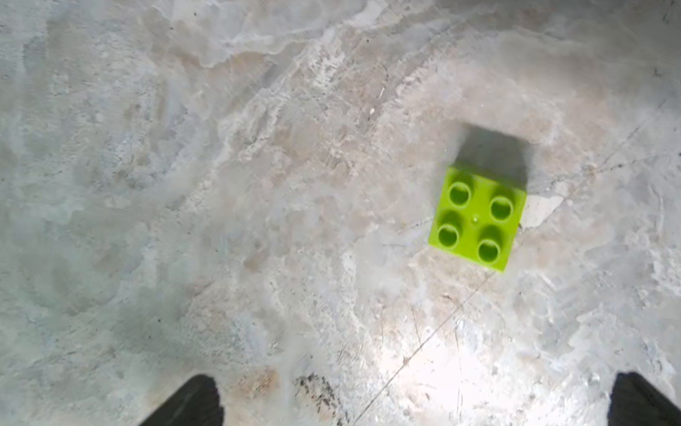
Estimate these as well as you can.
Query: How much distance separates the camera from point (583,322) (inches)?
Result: Roughly 6.6 inches.
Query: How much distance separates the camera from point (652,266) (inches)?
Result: Roughly 5.9 inches.
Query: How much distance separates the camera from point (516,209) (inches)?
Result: Roughly 5.9 inches.
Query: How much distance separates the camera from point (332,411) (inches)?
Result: Roughly 8.8 inches.
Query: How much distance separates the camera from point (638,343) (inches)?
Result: Roughly 6.3 inches.
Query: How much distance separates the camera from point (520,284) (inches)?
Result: Roughly 6.8 inches.
